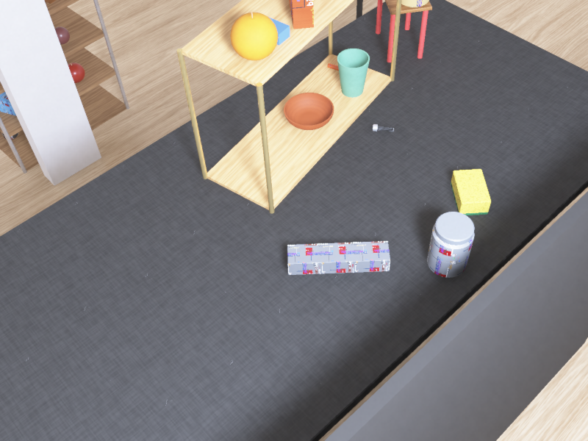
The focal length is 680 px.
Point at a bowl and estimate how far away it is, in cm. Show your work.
Pixel: (309, 111)
Opposite edges: (284, 111), (333, 111)
Span in the image = 333 - 284 = 49 px
Actual span ~ 10.9 cm
Depth = focal length * actual span / span in the image = 680 * 10.9 / 49 = 151.3 cm
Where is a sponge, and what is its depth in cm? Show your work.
Pixel: (470, 192)
Opposite edges: (465, 170), (476, 214)
Span in the image = sqrt((476 - 465)**2 + (214 - 170)**2) = 45 px
Actual span ~ 9.4 cm
Depth = focal length * actual span / span in the image = 680 * 9.4 / 45 = 142.0 cm
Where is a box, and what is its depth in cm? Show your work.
Pixel: (338, 258)
Opposite edges: (287, 259), (388, 256)
Span in the image = sqrt((388 - 287)**2 + (259 - 256)**2) = 101 px
Actual span ~ 18.5 cm
Depth = focal length * actual span / span in the image = 680 * 18.5 / 101 = 124.6 cm
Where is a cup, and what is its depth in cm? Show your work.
Pixel: (353, 76)
Opposite edges: (353, 48), (353, 97)
Span in the image = 97 - 48 = 49 px
Actual span ~ 10.8 cm
Depth = focal length * actual span / span in the image = 680 * 10.8 / 49 = 149.9 cm
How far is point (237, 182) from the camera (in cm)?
141.5
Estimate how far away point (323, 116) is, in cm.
152.6
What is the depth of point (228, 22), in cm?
123.4
